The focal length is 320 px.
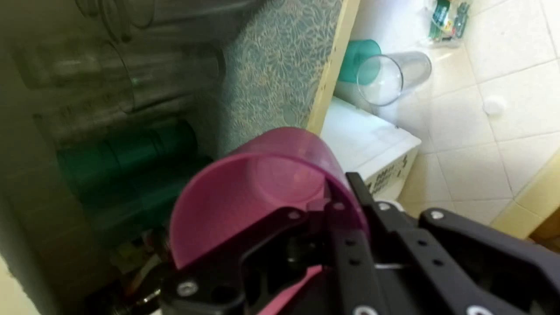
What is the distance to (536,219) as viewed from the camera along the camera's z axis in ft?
1.835

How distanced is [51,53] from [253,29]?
9.70 inches

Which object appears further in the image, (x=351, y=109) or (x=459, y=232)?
(x=351, y=109)

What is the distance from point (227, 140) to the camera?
0.511m

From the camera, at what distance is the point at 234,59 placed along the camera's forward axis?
0.422m

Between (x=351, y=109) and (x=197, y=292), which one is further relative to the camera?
(x=351, y=109)

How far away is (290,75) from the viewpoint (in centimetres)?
36.0

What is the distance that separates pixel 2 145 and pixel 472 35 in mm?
727

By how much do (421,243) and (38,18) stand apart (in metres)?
0.479

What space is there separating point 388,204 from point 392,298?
5.2cm

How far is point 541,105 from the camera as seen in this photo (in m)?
0.498

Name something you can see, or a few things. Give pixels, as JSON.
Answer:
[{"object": "cup", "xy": [219, 205]}]

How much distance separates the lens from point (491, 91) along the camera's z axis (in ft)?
1.768

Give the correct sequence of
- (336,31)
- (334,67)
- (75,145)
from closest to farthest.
(336,31) → (334,67) → (75,145)

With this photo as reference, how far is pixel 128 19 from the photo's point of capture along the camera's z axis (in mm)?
313

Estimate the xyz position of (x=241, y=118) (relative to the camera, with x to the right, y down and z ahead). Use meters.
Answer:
(-0.058, -0.057, 0.459)

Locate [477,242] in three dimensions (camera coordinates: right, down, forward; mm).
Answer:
(64, 27, 105)

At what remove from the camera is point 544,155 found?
0.518 metres
